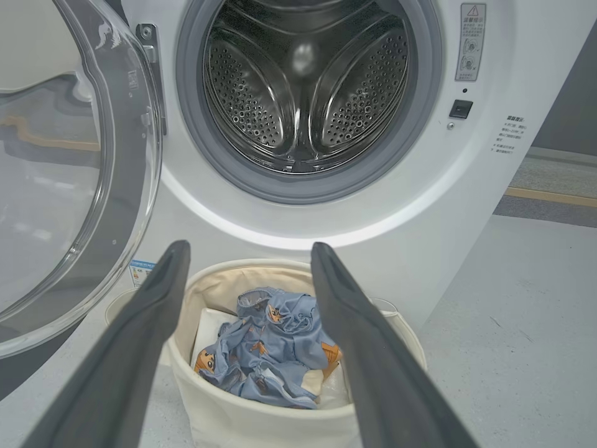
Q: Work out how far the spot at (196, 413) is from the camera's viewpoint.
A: 38.1 centimeters
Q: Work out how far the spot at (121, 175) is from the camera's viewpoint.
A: 32.1 centimeters
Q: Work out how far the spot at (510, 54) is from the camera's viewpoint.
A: 35.5 centimeters
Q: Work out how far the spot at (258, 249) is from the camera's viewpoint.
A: 53.2 centimeters
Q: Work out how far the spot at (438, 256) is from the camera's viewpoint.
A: 52.1 centimeters
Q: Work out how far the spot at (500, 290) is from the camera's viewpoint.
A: 88.1 centimeters
